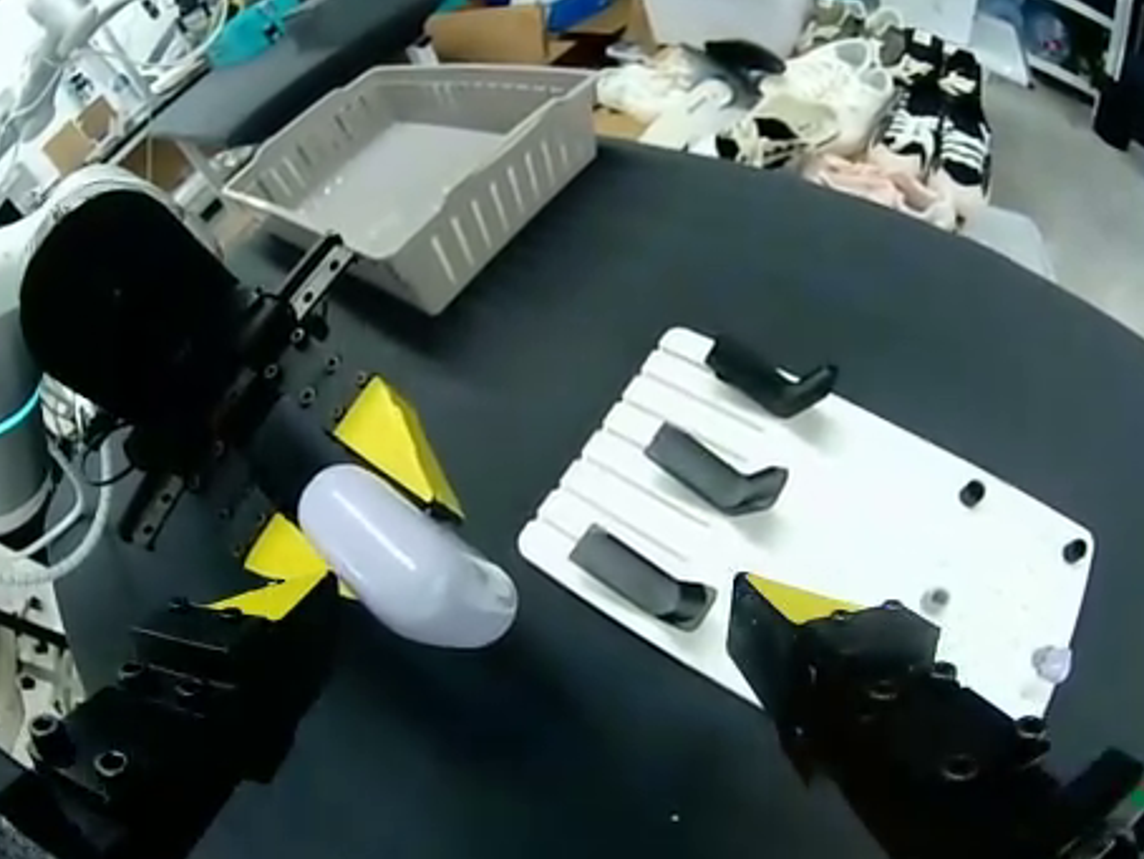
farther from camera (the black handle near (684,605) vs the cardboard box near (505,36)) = cardboard box
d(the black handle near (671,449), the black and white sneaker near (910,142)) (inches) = 29.4
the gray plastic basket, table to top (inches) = 3.3
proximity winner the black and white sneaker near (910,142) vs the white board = white board
